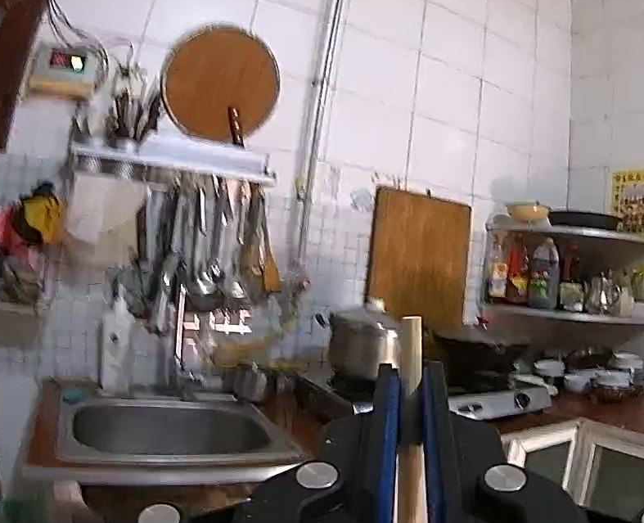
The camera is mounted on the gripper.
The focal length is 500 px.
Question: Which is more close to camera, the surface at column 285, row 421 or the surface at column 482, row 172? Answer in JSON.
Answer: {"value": "surface at column 285, row 421"}

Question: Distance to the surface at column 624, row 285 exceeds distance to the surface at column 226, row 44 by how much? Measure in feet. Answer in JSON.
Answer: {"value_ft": 1.0}

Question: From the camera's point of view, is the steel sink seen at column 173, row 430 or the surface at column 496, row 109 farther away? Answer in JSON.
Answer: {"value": "surface at column 496, row 109"}

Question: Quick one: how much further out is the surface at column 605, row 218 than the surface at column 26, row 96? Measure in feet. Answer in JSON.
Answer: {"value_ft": 1.8}

